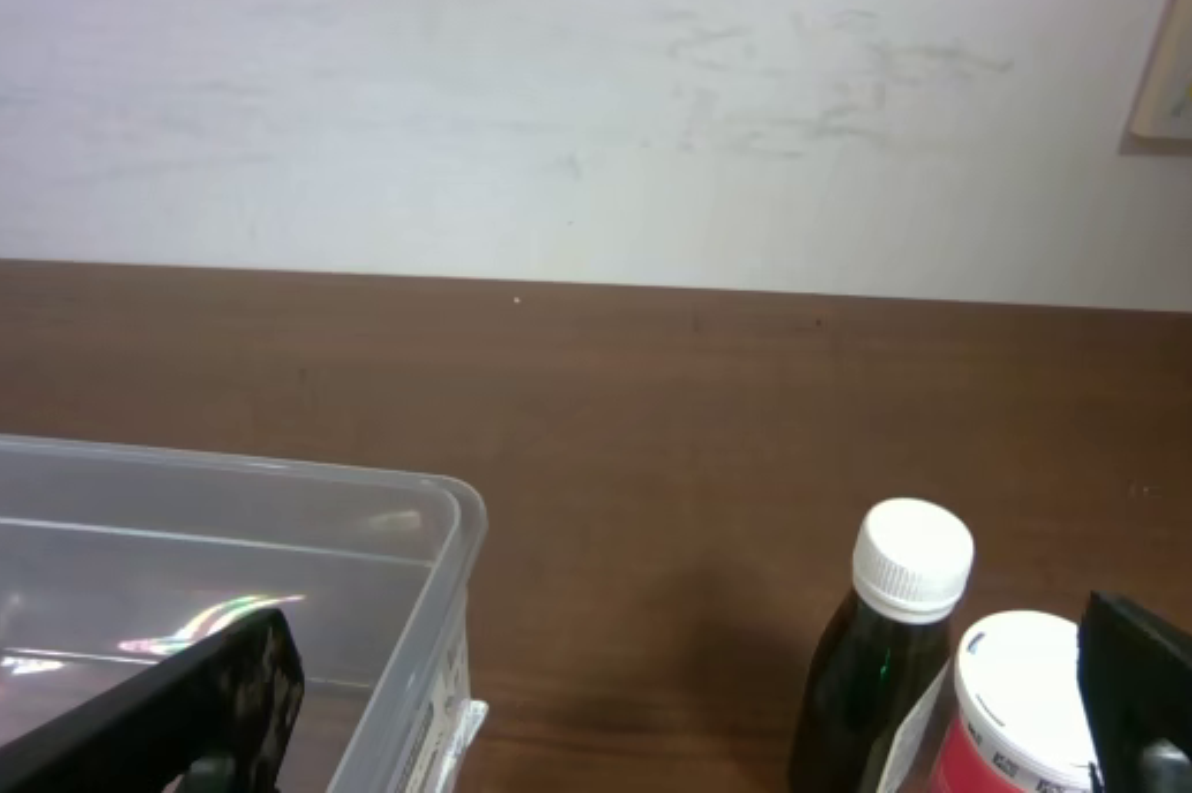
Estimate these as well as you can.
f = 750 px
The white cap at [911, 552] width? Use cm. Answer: Approximately 2.9 cm.
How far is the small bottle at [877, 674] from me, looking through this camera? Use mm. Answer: Approximately 208 mm.
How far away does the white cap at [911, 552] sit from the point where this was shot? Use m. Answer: Approximately 0.194 m.
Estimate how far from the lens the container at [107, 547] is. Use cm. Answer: Approximately 24.9 cm.
